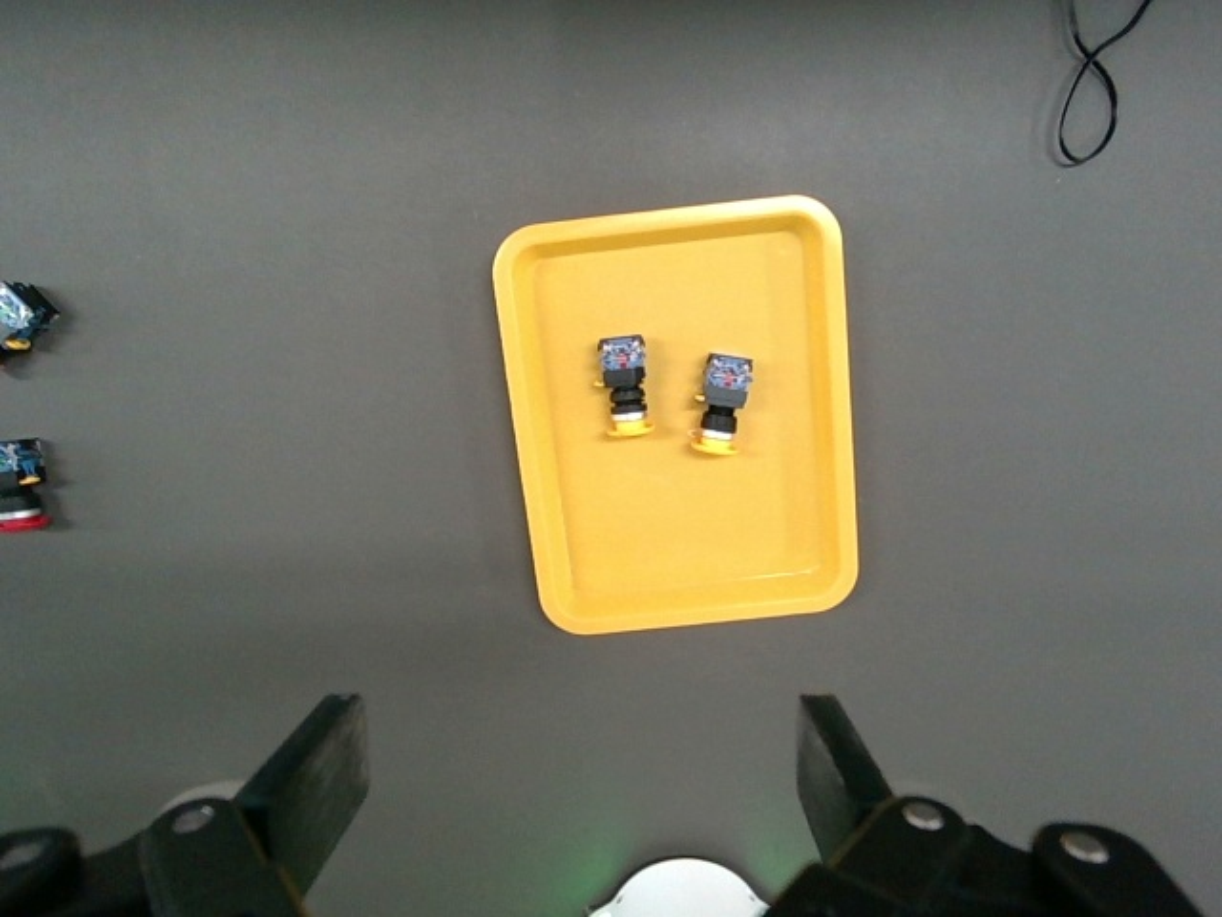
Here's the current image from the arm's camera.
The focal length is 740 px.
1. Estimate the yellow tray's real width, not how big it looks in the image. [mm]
around 266 mm
